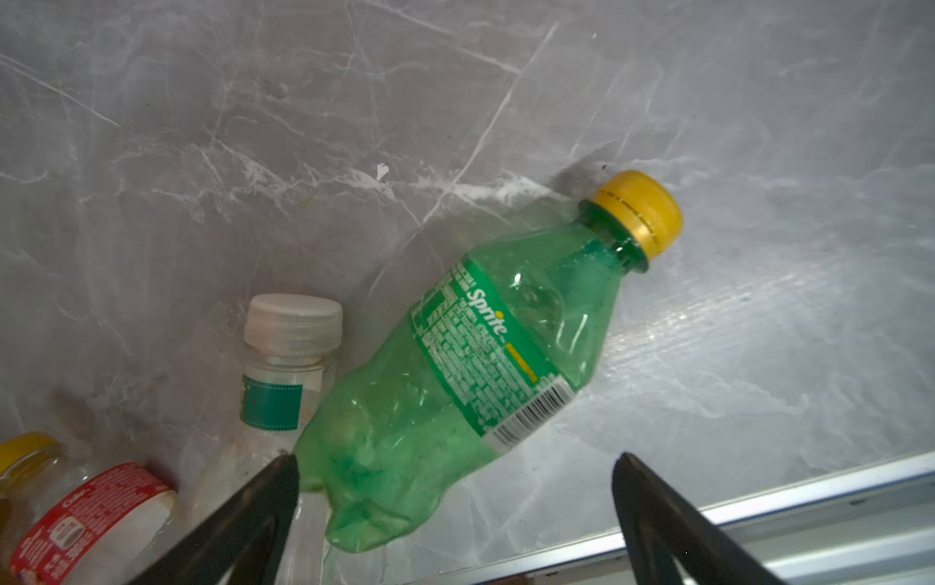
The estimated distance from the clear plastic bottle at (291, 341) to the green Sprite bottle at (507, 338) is 9.3 cm.
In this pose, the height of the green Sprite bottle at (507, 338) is 6.2 cm.
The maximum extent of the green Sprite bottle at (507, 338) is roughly 15.1 cm.
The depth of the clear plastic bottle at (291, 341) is 13.9 cm.
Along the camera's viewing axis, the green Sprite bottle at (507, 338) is 10.3 cm out.
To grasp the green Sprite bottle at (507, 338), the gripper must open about 5.6 cm.
